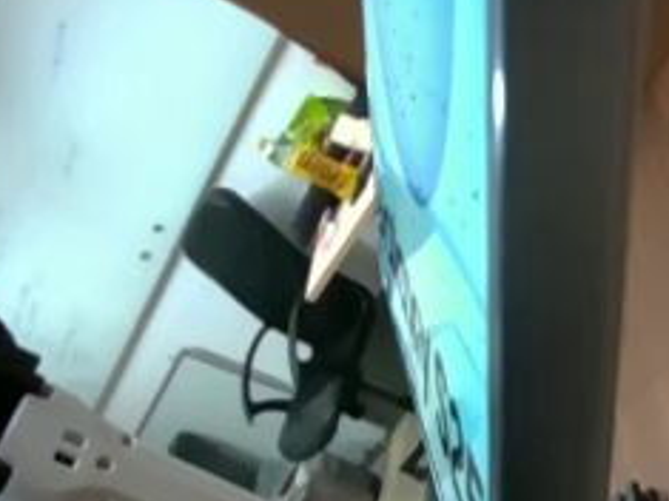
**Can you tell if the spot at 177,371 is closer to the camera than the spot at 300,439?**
No

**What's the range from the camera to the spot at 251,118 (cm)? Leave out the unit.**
271

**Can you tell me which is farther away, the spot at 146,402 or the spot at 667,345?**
spot at 146,402

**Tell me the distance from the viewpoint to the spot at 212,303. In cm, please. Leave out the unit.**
311

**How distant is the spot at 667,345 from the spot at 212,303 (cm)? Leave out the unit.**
260

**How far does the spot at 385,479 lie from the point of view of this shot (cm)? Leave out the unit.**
310

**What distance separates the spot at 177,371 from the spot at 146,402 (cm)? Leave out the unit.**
20

